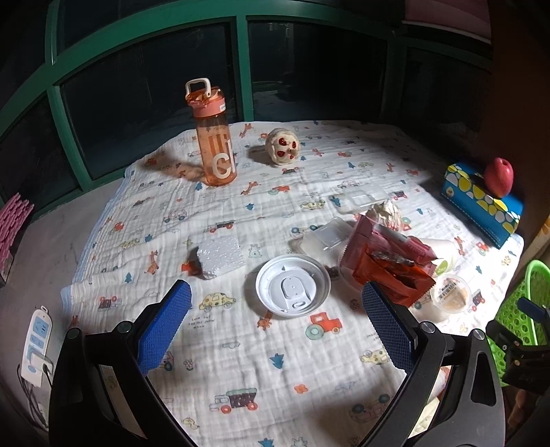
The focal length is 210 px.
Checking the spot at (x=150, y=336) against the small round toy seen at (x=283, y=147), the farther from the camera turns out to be the small round toy seen at (x=283, y=147).
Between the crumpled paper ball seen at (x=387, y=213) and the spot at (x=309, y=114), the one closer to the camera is the crumpled paper ball seen at (x=387, y=213).
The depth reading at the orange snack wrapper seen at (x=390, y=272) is 209 millimeters.
